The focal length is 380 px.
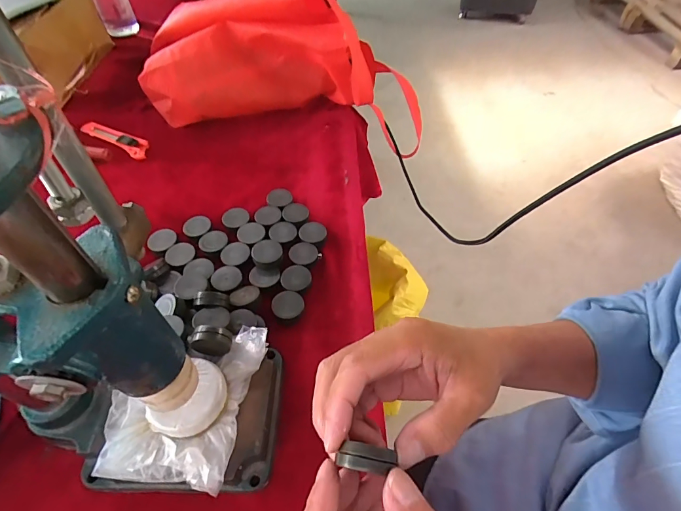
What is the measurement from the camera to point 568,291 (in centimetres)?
121.4

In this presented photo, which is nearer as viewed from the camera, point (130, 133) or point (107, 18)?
point (130, 133)

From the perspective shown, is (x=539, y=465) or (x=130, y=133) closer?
(x=539, y=465)

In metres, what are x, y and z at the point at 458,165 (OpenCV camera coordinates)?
(0.493, -0.376, 1.555)

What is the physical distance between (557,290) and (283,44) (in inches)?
43.87

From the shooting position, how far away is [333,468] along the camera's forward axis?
20.8 cm

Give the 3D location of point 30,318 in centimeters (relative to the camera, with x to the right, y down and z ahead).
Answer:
(-13.3, 2.7, 16.3)

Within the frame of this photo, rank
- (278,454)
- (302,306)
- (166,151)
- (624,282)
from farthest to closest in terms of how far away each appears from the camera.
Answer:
(624,282)
(166,151)
(302,306)
(278,454)

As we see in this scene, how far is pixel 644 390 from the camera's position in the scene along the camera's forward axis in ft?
1.08

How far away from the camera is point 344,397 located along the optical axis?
0.21 meters

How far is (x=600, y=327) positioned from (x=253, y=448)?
12.00 inches

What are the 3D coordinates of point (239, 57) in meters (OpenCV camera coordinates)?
(-0.150, -0.296, 0.553)

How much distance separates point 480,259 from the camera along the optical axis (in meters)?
1.27

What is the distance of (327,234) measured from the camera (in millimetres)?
450

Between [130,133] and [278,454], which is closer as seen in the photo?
[278,454]

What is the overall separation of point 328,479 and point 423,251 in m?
1.11

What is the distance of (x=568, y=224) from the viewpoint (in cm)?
136.3

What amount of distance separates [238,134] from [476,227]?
1100 mm

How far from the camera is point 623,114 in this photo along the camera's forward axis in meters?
1.74

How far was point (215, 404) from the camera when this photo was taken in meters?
0.30

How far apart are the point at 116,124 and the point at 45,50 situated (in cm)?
15.5

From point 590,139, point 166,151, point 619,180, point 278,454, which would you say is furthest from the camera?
point 590,139

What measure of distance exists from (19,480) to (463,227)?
1.35 metres
